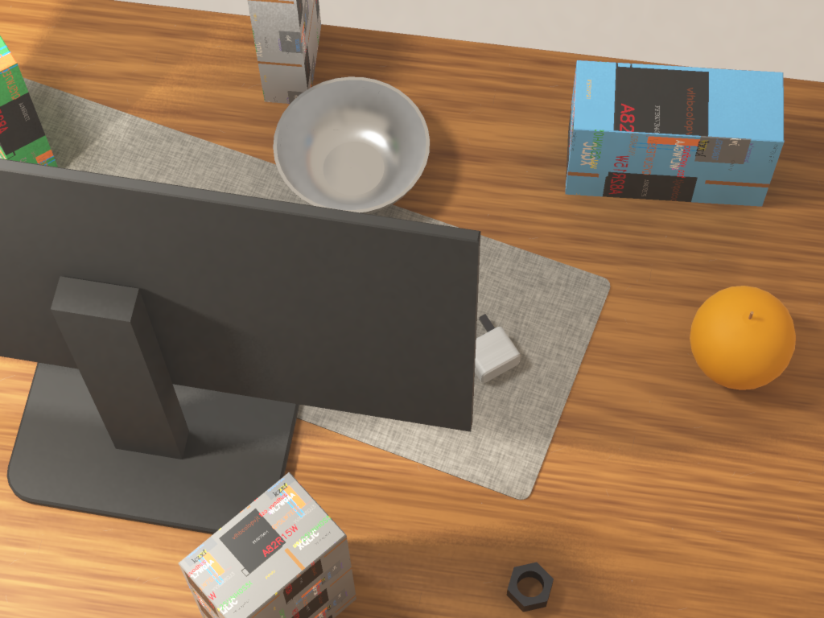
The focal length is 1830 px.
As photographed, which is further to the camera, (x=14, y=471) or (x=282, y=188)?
(x=282, y=188)

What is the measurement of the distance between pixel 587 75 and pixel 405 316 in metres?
0.383

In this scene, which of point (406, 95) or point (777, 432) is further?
point (406, 95)

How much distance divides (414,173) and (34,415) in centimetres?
37.5

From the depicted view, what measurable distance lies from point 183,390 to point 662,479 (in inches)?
15.56

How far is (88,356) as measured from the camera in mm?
1295

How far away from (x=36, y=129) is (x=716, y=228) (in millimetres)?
579

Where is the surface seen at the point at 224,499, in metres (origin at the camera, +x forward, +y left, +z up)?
(1.454, 0.149, -0.151)

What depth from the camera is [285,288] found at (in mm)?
1194

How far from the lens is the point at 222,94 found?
1.624 m

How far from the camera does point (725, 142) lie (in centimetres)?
147.6

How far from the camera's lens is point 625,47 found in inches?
94.88

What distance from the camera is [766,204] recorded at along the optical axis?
1570 millimetres

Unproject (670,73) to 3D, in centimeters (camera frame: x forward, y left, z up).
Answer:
(149.5, -21.2, 19.2)

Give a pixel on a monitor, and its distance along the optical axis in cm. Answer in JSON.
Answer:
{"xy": [215, 327], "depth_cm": 127.5}

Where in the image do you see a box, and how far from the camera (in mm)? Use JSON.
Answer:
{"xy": [674, 133], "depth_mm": 1472}

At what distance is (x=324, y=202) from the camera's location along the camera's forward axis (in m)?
1.560

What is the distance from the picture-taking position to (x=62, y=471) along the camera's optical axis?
1466mm

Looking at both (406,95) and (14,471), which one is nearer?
(14,471)
